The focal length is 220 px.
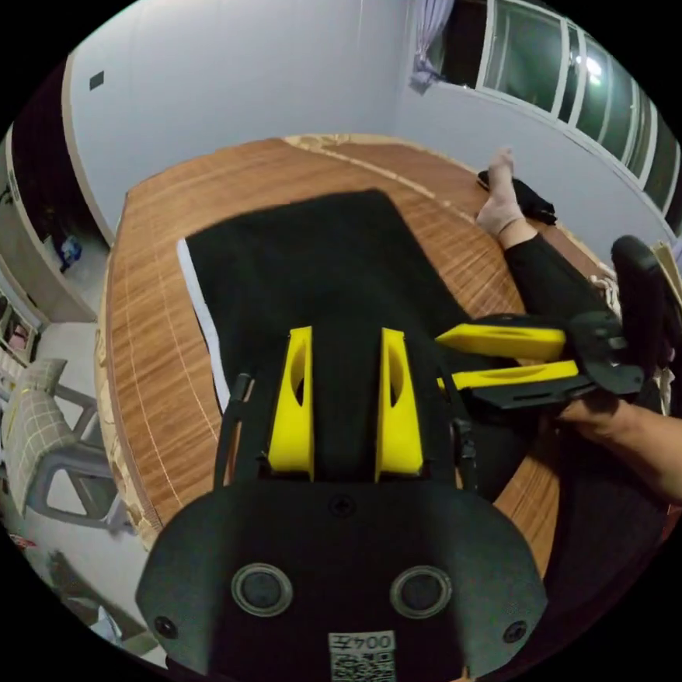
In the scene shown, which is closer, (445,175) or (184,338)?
(184,338)

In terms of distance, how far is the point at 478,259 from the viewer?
43.4cm

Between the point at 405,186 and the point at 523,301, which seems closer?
the point at 523,301

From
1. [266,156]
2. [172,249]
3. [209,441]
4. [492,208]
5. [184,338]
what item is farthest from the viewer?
[266,156]

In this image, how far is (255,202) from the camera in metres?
0.491

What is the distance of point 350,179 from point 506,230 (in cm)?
50.4

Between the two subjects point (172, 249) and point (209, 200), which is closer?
point (172, 249)

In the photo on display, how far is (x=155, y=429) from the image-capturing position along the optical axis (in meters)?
0.198

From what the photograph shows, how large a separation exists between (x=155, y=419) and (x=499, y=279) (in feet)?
2.185

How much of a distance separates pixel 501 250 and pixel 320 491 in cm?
68.3

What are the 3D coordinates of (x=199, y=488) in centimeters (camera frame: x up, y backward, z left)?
(-16.0, -17.6, 15.3)

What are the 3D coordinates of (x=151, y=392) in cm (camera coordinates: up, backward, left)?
(-7.0, -22.0, 25.0)

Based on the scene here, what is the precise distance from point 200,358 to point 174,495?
17.5 centimetres

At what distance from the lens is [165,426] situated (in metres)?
0.203

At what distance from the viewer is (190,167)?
72.9 centimetres

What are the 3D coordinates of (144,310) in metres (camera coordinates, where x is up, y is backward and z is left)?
(0.050, -0.284, 0.338)

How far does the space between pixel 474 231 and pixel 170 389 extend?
75.9 cm

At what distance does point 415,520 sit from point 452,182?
44.38 inches

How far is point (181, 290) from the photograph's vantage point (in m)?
0.314

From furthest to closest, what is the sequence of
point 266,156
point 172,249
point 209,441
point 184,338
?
point 266,156 → point 172,249 → point 184,338 → point 209,441

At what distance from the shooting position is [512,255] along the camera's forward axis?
1.398 ft

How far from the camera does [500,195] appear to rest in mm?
437

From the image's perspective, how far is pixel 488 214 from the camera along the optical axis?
0.492 metres
